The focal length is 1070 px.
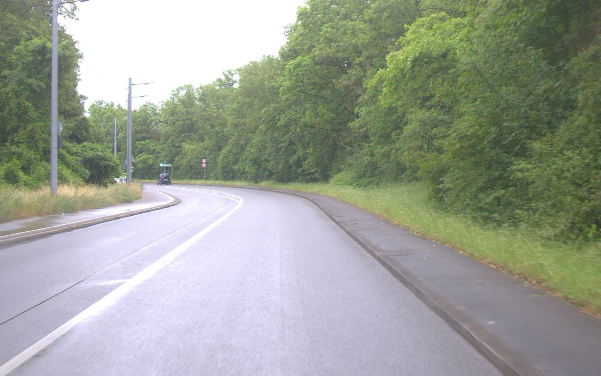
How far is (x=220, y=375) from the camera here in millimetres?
8105

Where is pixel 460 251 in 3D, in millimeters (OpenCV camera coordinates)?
(2785, 1144, 18452)

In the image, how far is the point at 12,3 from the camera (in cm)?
6965

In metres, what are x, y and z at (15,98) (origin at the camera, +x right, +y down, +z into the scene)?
(-18.01, -5.40, 68.27)

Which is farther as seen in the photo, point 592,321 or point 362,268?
point 362,268

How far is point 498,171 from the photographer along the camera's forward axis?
25768mm

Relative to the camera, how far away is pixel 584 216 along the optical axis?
19053mm

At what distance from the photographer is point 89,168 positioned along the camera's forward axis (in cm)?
6503

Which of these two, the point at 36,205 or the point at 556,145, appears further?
the point at 36,205

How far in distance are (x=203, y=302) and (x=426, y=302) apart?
8.52 ft

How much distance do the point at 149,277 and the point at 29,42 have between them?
5485cm

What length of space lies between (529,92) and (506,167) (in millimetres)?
1882

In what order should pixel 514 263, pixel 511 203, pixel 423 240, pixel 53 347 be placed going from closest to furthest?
pixel 53 347, pixel 514 263, pixel 423 240, pixel 511 203

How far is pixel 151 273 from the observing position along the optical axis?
16261 millimetres

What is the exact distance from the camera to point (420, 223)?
2516cm

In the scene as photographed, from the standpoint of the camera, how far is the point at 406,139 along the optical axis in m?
49.0

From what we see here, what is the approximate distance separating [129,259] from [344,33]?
2410 inches

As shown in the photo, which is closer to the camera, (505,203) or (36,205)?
(505,203)

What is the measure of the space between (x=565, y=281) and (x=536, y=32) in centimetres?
1584

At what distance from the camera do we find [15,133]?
205 ft

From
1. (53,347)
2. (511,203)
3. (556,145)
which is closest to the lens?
(53,347)

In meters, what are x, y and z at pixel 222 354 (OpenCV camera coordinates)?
(-0.64, 1.42, 9.03)

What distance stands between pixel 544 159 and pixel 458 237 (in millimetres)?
2879
